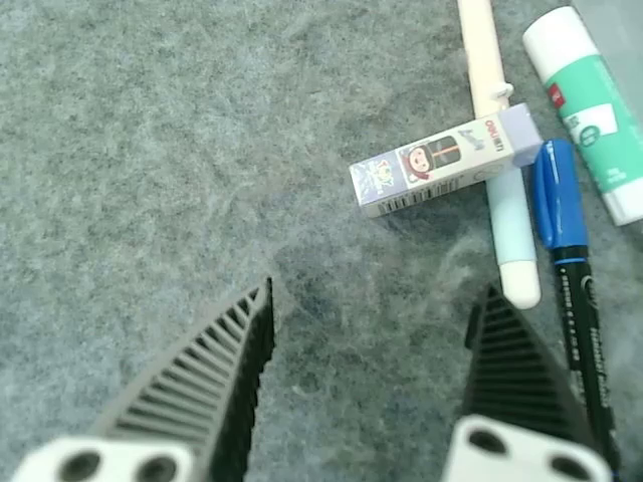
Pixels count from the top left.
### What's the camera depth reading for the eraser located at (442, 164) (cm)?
14.6

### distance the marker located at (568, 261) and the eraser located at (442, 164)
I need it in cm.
5.3

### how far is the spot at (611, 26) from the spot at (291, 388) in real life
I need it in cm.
16.4

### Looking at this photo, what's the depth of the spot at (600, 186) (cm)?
15.7

